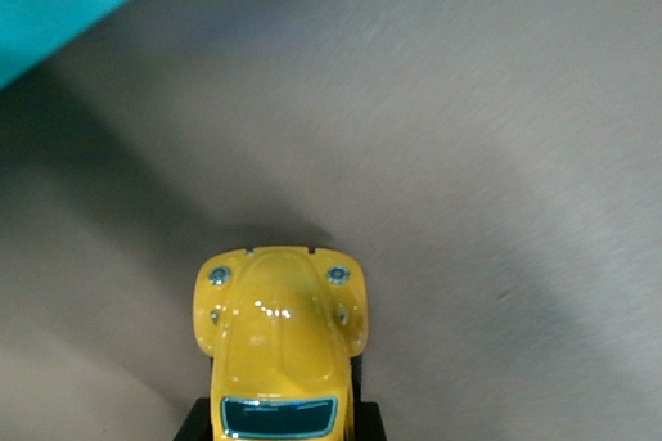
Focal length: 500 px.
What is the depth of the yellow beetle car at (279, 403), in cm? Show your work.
Real size: about 3.7 cm
Edges: (211, 403), (352, 403)
Size in pixels = 352 - 211 = 141 px
Distance = focal length * real size / size in pixels = 500 * 3.7 / 141 = 13.1 cm
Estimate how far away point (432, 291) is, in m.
0.152
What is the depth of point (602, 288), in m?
0.149
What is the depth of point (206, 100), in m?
0.136
